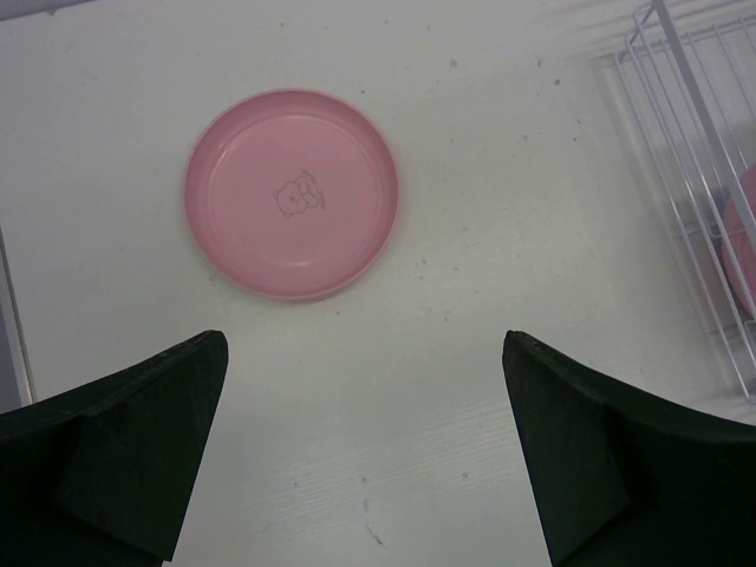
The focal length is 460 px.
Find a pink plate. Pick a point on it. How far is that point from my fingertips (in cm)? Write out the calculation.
Where the fingertips would meet: pixel (362, 340), depth ≈ 14.9 cm
Pink plate: pixel (289, 193), depth ≈ 43.4 cm
Ahead = object depth - fingertip depth = 43.4 - 14.9 = 28.5 cm
Right of the fingertips ≈ -8.0 cm
Down from the fingertips ≈ -10.7 cm
Total distance = √(ahead² + right² + down²) = √(28.5² + (-8.0)² + (-10.7)²) = 31.5 cm
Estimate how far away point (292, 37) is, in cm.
45.6
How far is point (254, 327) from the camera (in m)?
0.422
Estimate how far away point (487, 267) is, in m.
0.437
